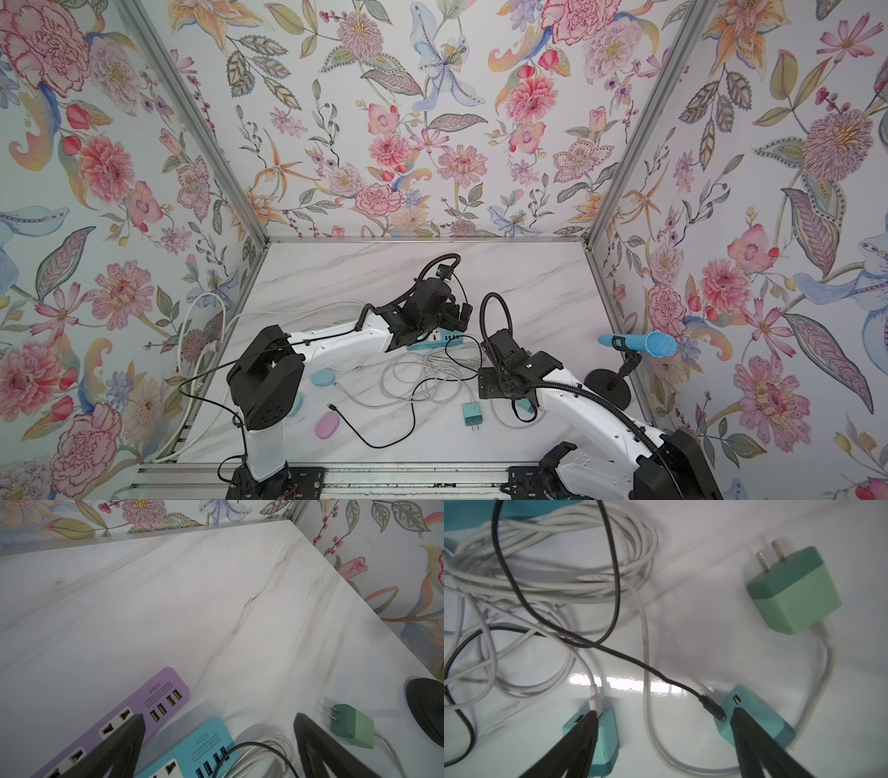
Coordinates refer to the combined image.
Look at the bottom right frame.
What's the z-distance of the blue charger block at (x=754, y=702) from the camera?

Around 12.7 centimeters

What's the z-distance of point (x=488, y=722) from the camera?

Around 16.8 centimeters

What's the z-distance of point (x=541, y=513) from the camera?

Around 12.8 centimeters

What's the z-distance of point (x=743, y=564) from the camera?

Around 13.2 centimeters

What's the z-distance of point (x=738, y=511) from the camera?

Around 12.7 centimeters

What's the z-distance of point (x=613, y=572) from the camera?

Around 12.5 centimeters

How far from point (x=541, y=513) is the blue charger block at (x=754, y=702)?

Around 22.7 centimeters

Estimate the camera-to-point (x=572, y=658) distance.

Around 15.0 centimeters

